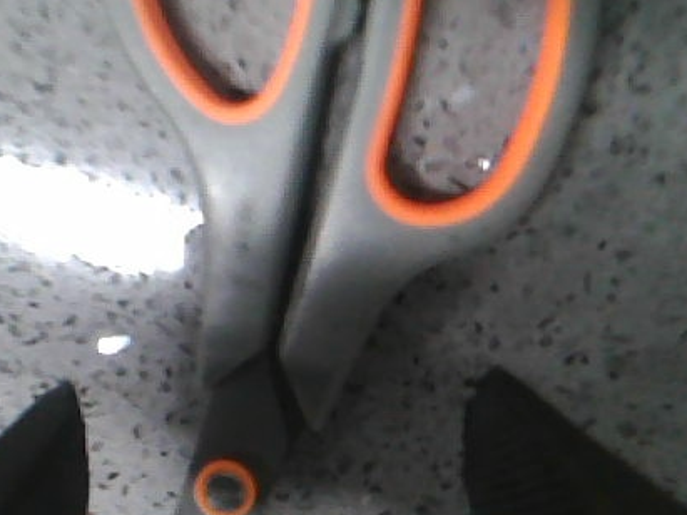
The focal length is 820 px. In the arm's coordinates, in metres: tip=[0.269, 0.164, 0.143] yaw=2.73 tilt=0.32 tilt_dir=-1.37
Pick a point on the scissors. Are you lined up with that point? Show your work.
Scissors: pixel (300, 275)
Spot straight below the gripper: (306, 401)
Offset right in the image ≈ -0.001 m
Offset up in the image ≈ 0.022 m
Image right, in the arm's axes = (cos(yaw), sin(yaw)) = (cos(2.73), sin(2.73)) = (-0.916, 0.400)
Image up, in the arm's axes = (-sin(yaw), cos(yaw)) = (-0.400, -0.916)
Move = offset right × image right + offset up × image up = -0.001 × (-0.916, 0.400) + 0.022 × (-0.400, -0.916) = (-0.008, -0.021) m
Target = tip + move = (0.269, 0.164) + (-0.008, -0.021) = (0.261, 0.143) m
Distance to move = √((-0.008)² + (-0.021)²) = 0.022 m
Lined up (within 0.02 m)? 0.022 ≥ 0.02, so no
